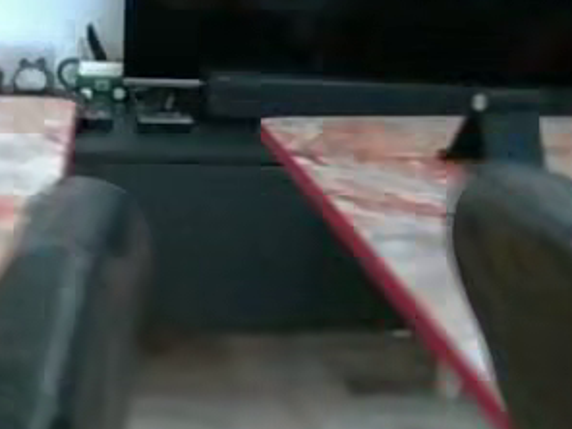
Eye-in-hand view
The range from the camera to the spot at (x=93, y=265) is 7 cm.
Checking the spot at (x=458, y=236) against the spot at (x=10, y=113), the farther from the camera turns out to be the spot at (x=10, y=113).
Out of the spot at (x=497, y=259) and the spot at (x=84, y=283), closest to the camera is the spot at (x=84, y=283).
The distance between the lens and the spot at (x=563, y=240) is 8 cm.
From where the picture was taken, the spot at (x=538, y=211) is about 9 cm away.
